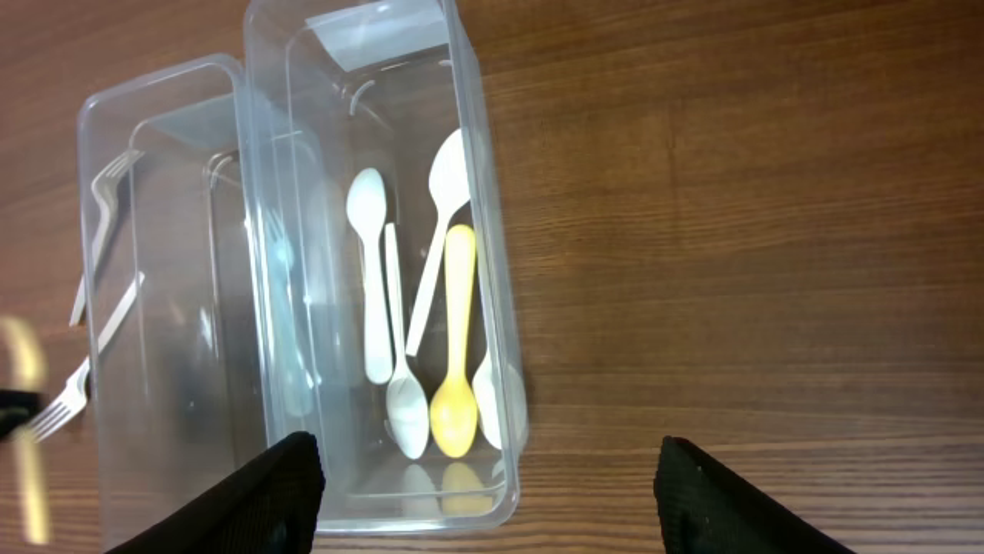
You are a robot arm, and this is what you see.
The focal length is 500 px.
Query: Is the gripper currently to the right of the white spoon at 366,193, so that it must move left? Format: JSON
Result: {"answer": true}
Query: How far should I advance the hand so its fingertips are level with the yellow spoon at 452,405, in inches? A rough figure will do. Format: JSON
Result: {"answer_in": 8}
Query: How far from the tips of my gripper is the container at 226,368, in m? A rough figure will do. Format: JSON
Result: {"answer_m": 0.38}
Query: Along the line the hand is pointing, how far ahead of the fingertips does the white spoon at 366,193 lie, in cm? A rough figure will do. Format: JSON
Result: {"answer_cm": 29}
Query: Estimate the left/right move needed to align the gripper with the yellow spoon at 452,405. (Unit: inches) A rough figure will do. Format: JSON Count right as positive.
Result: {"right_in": -1}
